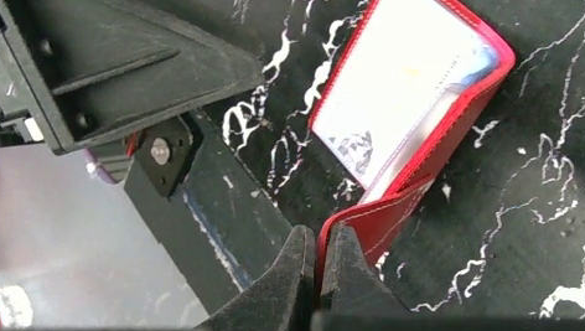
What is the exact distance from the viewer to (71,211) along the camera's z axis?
1.839 feet

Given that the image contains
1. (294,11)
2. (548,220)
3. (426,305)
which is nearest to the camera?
(548,220)

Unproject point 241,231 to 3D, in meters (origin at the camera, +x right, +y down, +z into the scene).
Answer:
(-0.034, 0.045, 0.377)

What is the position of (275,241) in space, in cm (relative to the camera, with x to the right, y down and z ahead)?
(-1.0, 4.9, 35.4)

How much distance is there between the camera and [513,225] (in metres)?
0.23

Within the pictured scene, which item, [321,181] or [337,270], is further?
[321,181]

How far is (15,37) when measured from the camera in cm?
20.2

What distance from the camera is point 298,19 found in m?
0.31

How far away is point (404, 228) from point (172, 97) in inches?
5.18

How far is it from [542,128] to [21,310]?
64.3 centimetres

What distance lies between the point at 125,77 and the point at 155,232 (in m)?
0.25

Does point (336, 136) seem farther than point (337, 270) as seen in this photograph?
Yes

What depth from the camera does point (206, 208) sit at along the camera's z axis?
0.40 meters

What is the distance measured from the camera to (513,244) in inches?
9.24

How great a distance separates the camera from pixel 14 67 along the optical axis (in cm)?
20.5

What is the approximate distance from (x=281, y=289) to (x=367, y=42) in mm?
190

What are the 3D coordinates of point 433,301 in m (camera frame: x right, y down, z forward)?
(0.073, 0.070, 0.269)

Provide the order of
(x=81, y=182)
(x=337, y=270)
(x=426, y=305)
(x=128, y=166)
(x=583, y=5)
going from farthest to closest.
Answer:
(x=81, y=182), (x=128, y=166), (x=426, y=305), (x=583, y=5), (x=337, y=270)

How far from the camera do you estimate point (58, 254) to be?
0.60 metres

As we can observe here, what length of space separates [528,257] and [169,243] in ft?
0.95

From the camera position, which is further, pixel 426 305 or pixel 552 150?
pixel 426 305

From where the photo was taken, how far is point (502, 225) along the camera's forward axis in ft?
0.78

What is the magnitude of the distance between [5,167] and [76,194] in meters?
0.18
